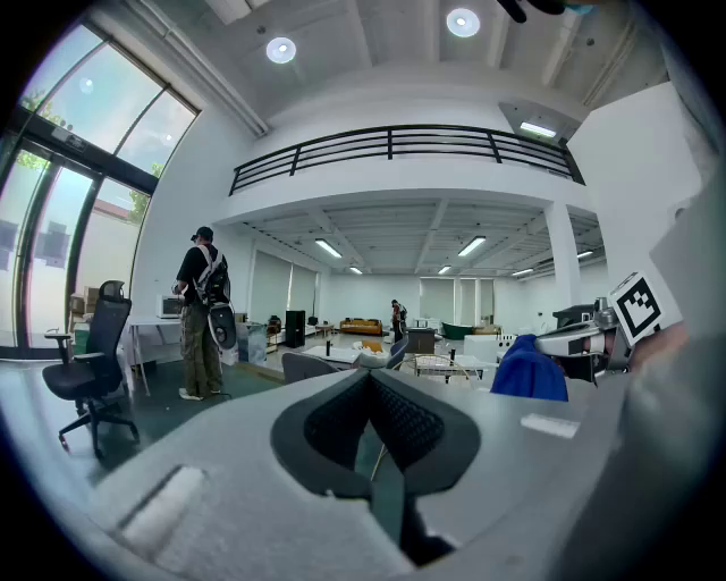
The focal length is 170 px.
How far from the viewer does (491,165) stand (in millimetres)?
1505

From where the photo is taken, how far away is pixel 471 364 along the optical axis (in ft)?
4.84

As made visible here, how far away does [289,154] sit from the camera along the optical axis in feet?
7.63

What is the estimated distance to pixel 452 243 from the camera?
3789mm

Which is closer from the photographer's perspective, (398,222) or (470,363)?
(470,363)

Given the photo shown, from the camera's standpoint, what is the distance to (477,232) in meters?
3.02

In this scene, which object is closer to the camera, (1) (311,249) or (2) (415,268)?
(1) (311,249)

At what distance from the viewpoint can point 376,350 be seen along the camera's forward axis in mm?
3853

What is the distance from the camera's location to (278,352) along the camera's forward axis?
3847mm

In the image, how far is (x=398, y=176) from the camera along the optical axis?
1721 millimetres

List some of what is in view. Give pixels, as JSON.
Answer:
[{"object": "blue cloth", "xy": [528, 371]}]

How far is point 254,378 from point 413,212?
345.6 cm

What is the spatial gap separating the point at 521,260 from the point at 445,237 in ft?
11.22

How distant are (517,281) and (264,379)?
831.0 cm

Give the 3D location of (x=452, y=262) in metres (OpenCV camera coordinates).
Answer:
(2.886, -0.877, 5.401)

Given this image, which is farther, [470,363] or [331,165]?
[331,165]

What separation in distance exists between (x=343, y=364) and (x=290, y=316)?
3304mm

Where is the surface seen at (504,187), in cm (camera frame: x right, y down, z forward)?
(156.2, -114.6, 146.7)
